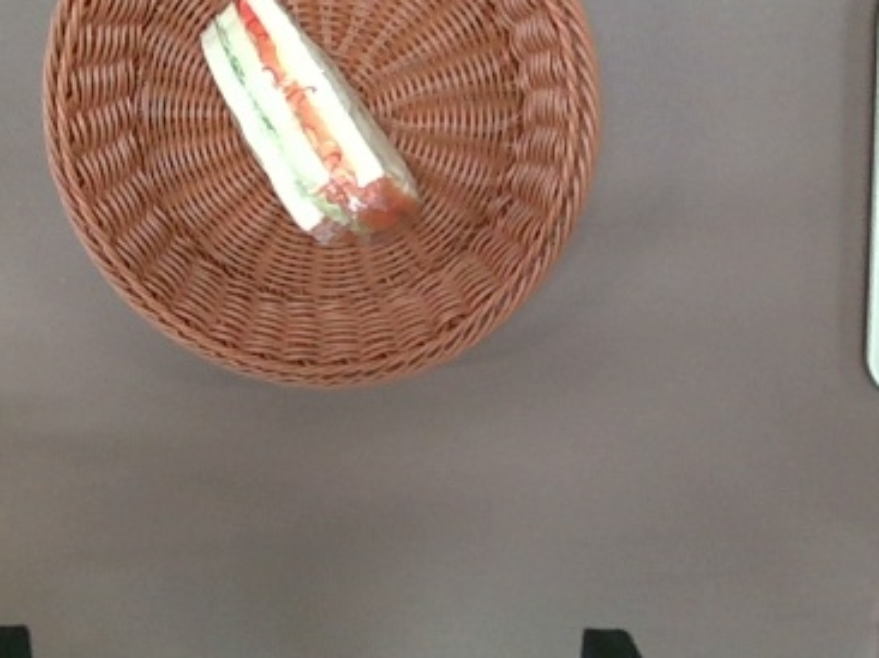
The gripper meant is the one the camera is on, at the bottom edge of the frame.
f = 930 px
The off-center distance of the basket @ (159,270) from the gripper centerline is 11.5 cm to the left.
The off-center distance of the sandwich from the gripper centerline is 2.3 cm to the left.
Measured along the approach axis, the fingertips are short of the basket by 38.6 cm.
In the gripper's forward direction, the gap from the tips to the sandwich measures 30.3 cm.
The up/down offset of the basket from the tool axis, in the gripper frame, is 3.2 cm up.
